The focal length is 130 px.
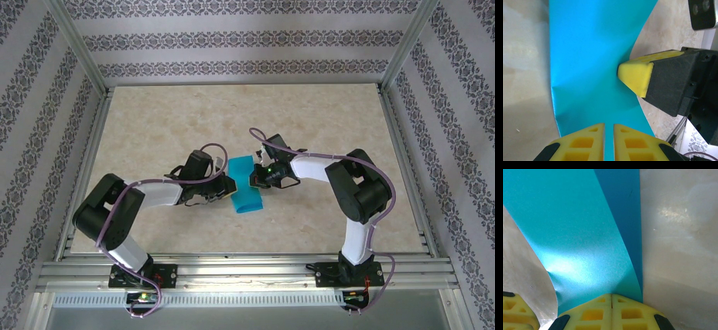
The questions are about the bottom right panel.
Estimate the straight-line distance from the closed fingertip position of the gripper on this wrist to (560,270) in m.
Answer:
0.055

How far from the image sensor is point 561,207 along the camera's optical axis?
83mm

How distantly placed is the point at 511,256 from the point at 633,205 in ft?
0.706

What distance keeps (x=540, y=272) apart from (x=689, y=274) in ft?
0.500

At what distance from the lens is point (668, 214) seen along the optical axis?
5.9cm

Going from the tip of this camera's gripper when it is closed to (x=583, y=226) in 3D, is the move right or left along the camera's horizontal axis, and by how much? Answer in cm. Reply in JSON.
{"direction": "left", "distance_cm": 1.7}

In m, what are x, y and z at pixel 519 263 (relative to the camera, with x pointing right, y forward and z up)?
(-0.129, 0.186, -0.018)

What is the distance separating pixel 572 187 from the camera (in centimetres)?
7.3

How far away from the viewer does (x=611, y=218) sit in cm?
6.9

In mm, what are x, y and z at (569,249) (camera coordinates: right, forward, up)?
(-31, 98, 1)

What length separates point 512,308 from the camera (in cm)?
11.0

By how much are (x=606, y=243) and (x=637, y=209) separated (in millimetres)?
26

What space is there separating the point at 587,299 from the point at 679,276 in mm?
77

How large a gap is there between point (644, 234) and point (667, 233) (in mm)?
11

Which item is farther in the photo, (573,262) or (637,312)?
(573,262)

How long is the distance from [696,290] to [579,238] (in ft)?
0.233

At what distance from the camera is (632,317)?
0.073 m

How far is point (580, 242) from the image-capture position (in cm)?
8.8

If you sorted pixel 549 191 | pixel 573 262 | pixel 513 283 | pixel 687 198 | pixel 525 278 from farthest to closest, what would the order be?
pixel 513 283
pixel 525 278
pixel 573 262
pixel 549 191
pixel 687 198

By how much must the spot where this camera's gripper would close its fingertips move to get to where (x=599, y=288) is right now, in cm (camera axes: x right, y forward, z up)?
(-0.9, 0.3, 0.8)

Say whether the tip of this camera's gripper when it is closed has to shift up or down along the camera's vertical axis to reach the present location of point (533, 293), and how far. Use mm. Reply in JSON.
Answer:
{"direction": "down", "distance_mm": 27}

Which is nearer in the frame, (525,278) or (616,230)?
(616,230)

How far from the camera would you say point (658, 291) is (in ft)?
0.234

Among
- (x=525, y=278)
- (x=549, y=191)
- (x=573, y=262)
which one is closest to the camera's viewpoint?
(x=549, y=191)

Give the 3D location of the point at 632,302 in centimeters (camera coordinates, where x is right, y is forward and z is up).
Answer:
(1.3, 7.6, -3.0)

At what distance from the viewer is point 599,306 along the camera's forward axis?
7.2 cm

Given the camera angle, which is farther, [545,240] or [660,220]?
[545,240]
